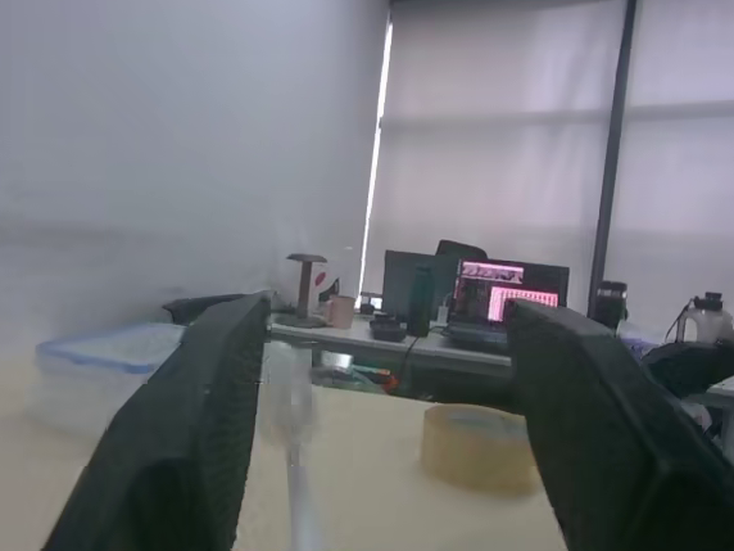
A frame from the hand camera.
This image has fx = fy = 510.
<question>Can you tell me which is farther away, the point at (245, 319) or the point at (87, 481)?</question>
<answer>the point at (245, 319)</answer>
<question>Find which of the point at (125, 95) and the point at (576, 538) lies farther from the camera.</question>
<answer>the point at (125, 95)</answer>
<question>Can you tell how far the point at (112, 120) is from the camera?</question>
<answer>88.8 cm</answer>
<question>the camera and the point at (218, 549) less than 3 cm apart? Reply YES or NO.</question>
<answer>NO</answer>
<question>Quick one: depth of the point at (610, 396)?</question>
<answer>6.7 cm</answer>
